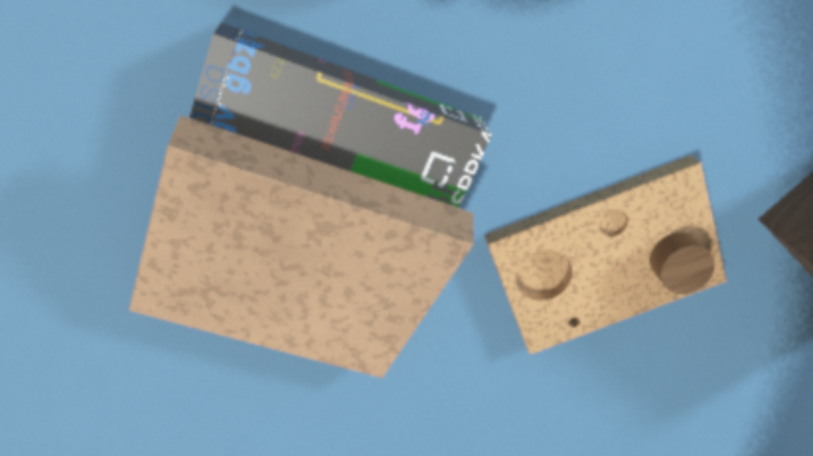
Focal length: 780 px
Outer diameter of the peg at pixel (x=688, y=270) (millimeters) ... 22mm
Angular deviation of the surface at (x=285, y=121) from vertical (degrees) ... 90°
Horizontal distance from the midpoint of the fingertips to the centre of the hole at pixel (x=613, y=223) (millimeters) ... 118mm
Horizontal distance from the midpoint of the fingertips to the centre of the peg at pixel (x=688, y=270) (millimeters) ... 150mm
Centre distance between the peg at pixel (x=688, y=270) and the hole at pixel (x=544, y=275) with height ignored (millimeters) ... 55mm
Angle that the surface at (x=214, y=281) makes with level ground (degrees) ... 21°
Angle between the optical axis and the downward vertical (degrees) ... 26°
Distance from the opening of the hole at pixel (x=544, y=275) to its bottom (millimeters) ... 7mm
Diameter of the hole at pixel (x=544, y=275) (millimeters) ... 24mm
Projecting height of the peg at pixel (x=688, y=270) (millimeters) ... 13mm
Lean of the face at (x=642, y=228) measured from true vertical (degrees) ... 90°
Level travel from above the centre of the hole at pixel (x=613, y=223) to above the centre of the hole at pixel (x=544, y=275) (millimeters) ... 35mm
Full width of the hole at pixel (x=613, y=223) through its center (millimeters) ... 12mm
